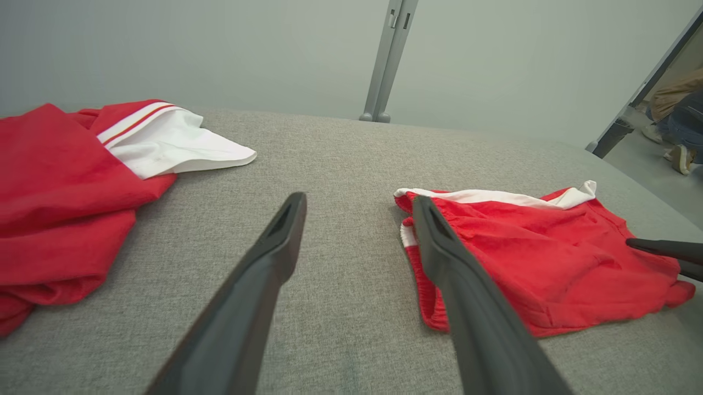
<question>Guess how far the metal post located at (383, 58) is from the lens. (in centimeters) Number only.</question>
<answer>66.0</answer>
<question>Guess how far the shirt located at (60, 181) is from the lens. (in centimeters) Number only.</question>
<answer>16.9</answer>
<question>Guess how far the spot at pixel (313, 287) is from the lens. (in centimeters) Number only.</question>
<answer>18.8</answer>
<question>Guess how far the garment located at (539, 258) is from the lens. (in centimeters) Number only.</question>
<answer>22.0</answer>
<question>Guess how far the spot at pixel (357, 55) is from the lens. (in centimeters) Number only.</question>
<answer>64.1</answer>
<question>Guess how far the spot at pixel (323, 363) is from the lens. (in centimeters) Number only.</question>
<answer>15.7</answer>
